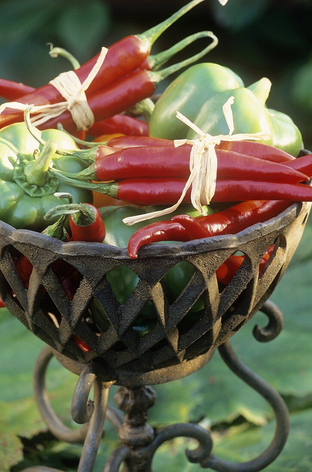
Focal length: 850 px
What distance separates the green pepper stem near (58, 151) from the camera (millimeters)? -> 482 mm.
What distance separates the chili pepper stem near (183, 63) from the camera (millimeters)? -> 572 mm.
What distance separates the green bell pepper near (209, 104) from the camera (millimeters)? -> 515 mm.
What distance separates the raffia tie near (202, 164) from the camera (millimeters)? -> 462 mm.
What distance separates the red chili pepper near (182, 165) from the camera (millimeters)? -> 472 mm.
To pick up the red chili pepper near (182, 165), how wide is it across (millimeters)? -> 17 mm.
